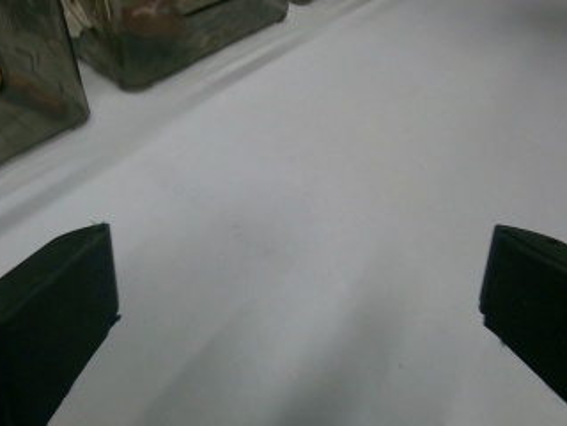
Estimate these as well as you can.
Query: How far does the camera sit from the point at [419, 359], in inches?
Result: 5.5 inches.
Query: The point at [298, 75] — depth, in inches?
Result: 9.6 inches.
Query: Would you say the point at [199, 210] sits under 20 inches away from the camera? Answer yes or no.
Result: Yes.
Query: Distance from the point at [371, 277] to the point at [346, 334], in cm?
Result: 2.8 centimetres.
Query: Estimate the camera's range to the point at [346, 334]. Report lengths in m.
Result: 0.140 metres.
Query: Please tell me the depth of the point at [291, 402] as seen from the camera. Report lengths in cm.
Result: 12.2 centimetres.
